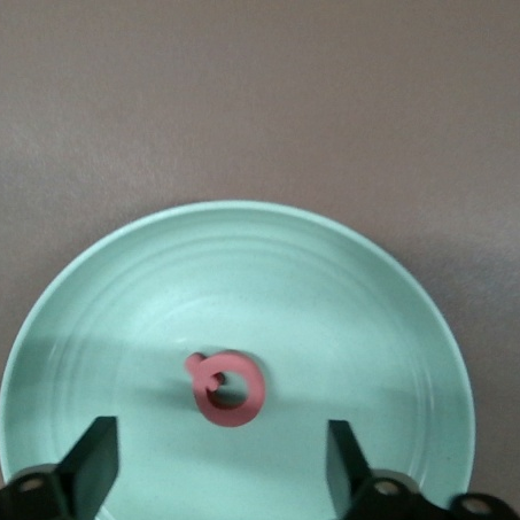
### How far forward must the end effector still travel before its fingertips draw level with the pale mint green plate near [278, 284]? In cm, please.
4 centimetres

### In the image from the wrist camera, what shift lines the gripper up on the pale mint green plate near [278, 284]? In cm, please.
right by 2 centimetres; up by 6 centimetres

